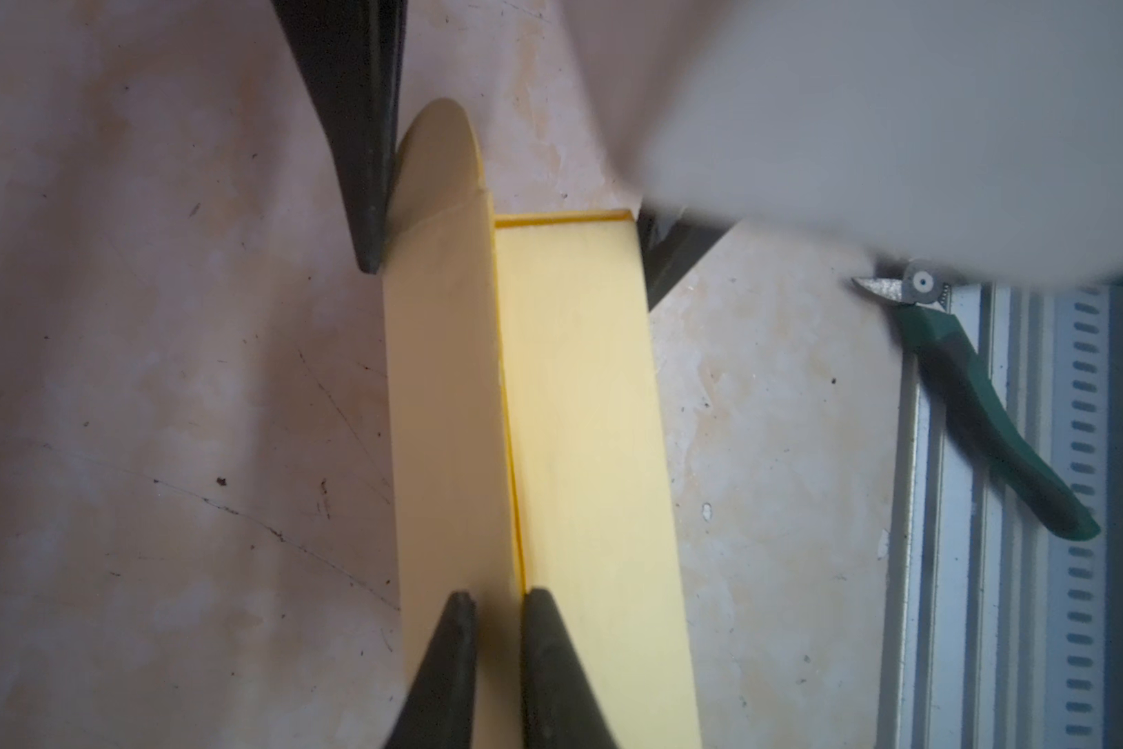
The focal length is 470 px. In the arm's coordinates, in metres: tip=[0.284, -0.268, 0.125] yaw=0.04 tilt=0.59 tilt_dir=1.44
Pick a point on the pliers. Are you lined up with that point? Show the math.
Pliers: pixel (1002, 430)
Going straight down, the gripper lands at: (496, 622)
Gap right in the image ~ 0.272 m
Gap up in the image ~ 0.027 m
Image right, in the arm's axes = (cos(yaw), sin(yaw)) = (cos(0.04), sin(0.04)) = (0.999, 0.040)
Image up, in the arm's axes = (-sin(yaw), cos(yaw)) = (-0.040, 0.999)
Move = gap right * image right + gap up * image up = 0.272 * (0.999, 0.040) + 0.027 * (-0.040, 0.999) = (0.271, 0.038) m
Goal = tip + move = (0.284, -0.268) + (0.271, 0.038) = (0.555, -0.230) m
Length of the move = sqrt(0.271**2 + 0.038**2) = 0.274 m
Lined up (within 0.02 m)? 0.274 >= 0.02, so no
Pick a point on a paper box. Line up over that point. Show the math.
Paper box: pixel (580, 445)
Going straight down, the gripper lands at: (496, 622)
Gap right in the image ~ 0.021 m
Gap up in the image ~ 0.031 m
Image right, in the arm's axes = (cos(yaw), sin(yaw)) = (cos(0.04), sin(0.04)) = (0.999, 0.040)
Image up, in the arm's axes = (-sin(yaw), cos(yaw)) = (-0.040, 0.999)
Move = gap right * image right + gap up * image up = 0.021 * (0.999, 0.040) + 0.031 * (-0.040, 0.999) = (0.020, 0.032) m
Goal = tip + move = (0.284, -0.268) + (0.020, 0.032) = (0.304, -0.236) m
Length of the move = sqrt(0.020**2 + 0.032**2) = 0.038 m
Lined up before moving (within 0.02 m)? 0.038 >= 0.02, so no
